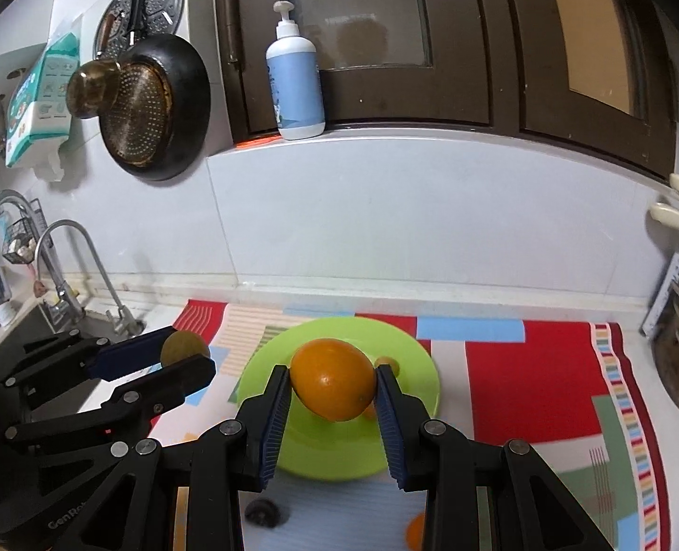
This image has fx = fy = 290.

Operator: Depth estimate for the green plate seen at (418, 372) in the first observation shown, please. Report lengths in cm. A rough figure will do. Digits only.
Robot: 30
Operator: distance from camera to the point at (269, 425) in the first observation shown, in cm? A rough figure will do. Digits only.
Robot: 8
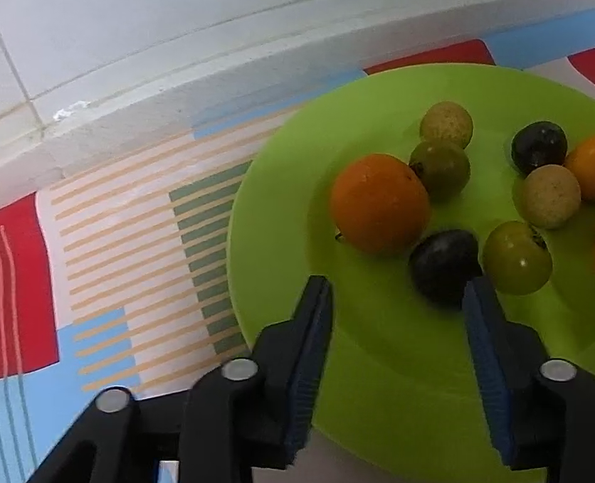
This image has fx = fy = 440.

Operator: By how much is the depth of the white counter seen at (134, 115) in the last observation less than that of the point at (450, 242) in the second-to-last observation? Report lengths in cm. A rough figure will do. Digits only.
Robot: 12
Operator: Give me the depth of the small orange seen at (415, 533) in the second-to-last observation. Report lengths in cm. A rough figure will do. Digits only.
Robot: 15
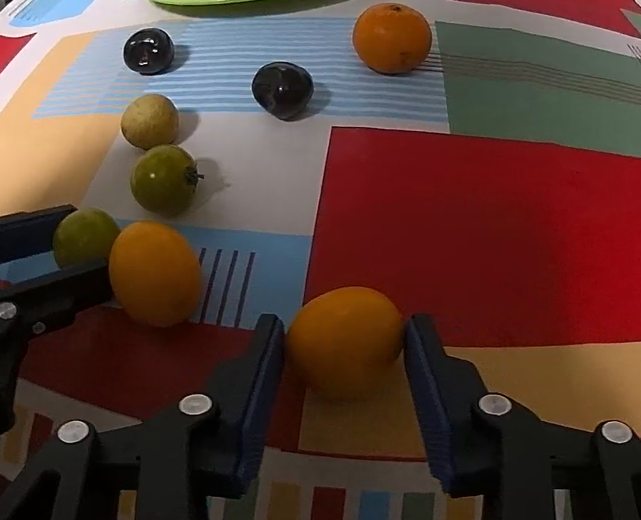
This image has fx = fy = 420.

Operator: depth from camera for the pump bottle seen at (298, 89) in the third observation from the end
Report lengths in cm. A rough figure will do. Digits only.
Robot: 28
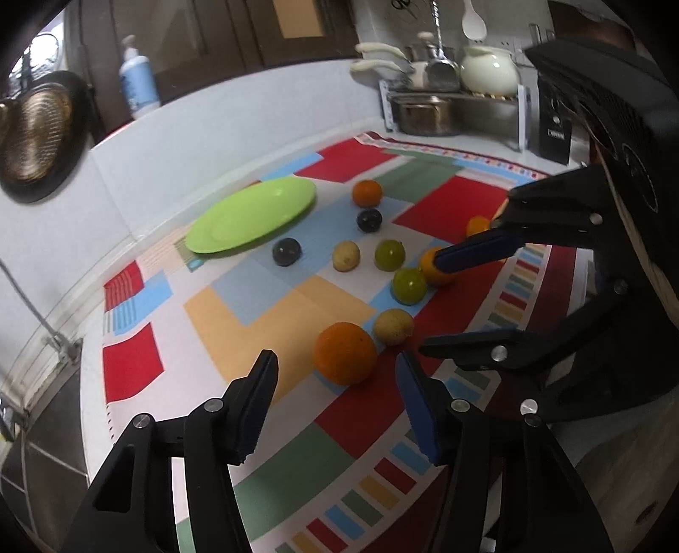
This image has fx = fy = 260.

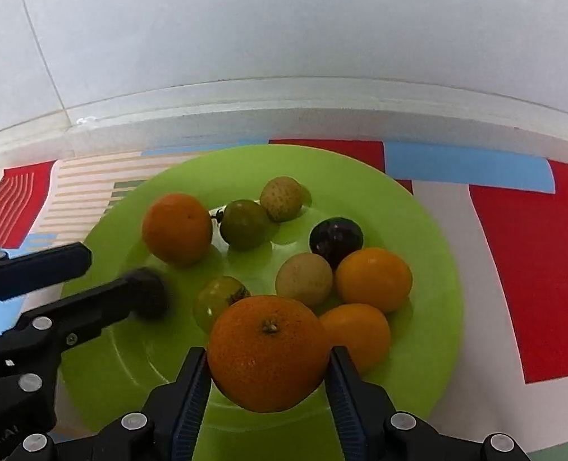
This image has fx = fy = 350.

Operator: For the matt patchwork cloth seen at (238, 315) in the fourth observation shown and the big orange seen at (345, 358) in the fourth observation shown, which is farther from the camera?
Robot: matt patchwork cloth
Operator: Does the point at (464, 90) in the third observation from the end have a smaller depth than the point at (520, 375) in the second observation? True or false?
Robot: False.
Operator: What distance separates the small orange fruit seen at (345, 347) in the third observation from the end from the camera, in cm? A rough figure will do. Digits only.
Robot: 11
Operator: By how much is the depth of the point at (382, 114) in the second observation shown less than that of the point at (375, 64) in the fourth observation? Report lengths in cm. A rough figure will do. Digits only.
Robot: 27
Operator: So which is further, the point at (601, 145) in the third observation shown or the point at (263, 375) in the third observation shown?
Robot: point at (601, 145) in the third observation shown
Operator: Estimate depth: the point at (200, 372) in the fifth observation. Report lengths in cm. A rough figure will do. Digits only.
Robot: 10
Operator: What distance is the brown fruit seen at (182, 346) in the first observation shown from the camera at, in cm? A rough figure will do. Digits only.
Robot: 13
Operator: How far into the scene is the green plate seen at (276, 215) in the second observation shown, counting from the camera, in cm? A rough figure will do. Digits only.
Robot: 19
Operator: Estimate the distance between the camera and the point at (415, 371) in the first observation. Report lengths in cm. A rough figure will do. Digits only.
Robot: 30
